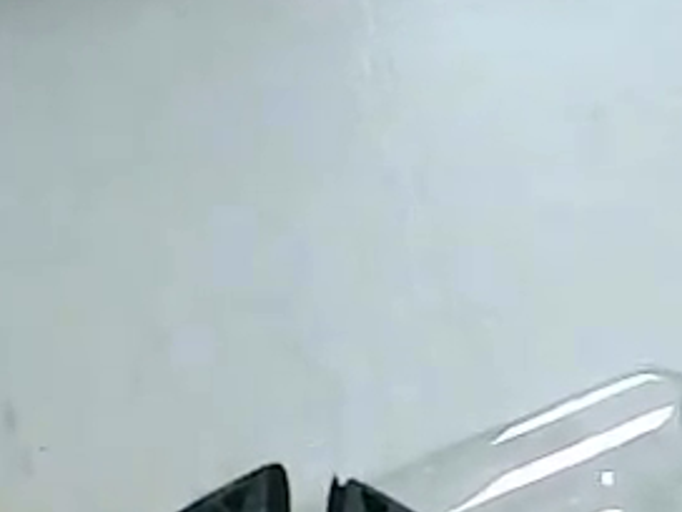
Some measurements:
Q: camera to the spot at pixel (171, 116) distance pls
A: around 375 millimeters
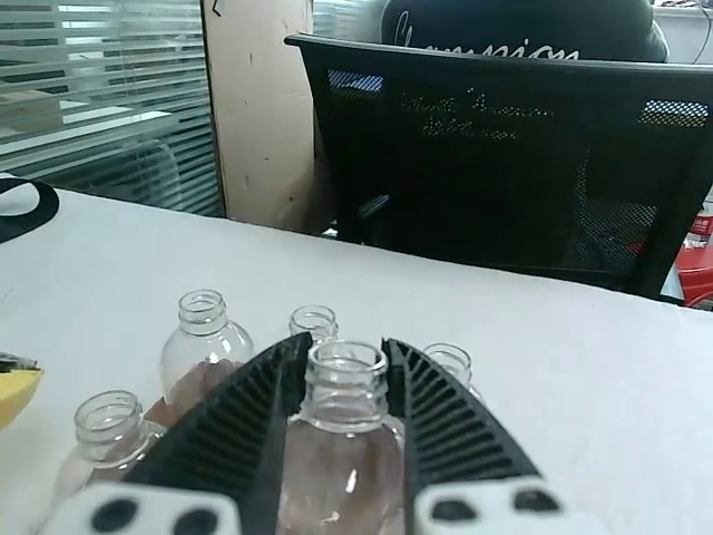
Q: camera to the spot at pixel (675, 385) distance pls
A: around 368 millimeters
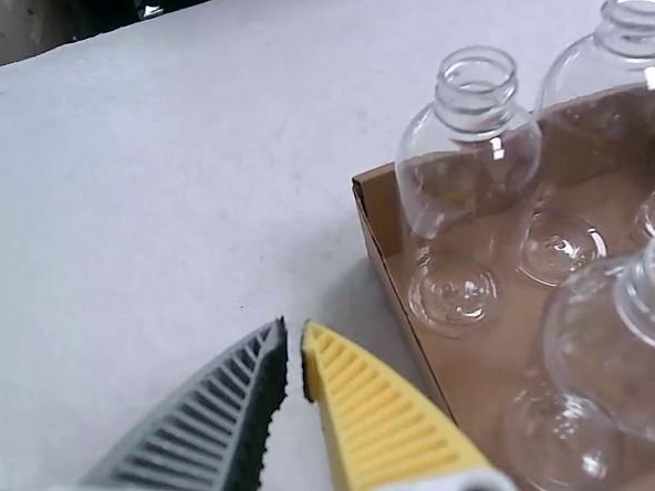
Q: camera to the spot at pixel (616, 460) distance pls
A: around 174 millimeters
